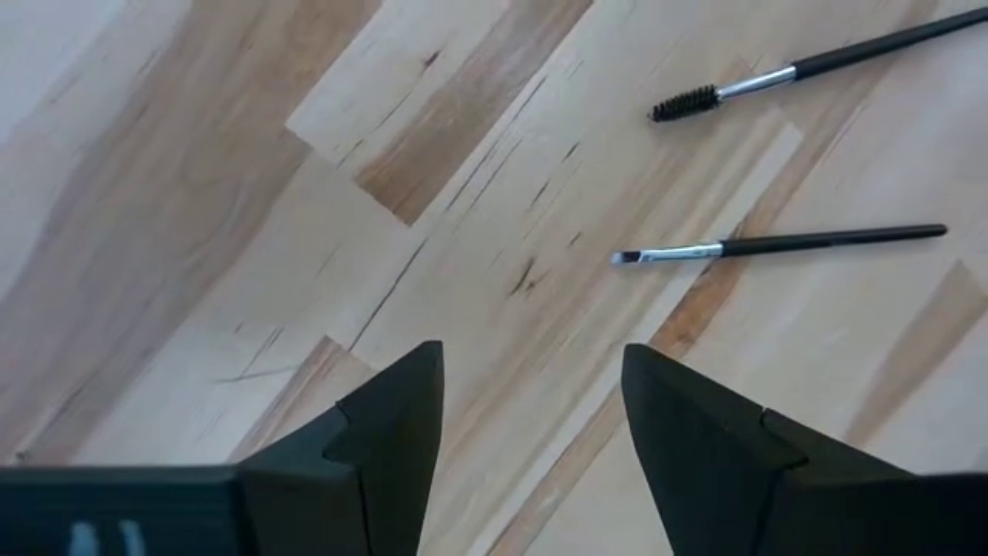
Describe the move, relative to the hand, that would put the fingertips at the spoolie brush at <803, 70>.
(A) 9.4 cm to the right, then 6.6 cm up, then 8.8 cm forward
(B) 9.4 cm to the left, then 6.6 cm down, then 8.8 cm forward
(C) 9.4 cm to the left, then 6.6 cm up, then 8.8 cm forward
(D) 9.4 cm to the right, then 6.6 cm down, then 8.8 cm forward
A

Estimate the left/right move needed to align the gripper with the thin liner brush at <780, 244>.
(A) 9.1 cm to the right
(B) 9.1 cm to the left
A

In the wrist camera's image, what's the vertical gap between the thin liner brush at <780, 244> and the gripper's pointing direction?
0.7 cm up

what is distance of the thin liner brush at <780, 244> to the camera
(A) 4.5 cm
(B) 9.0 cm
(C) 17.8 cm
C

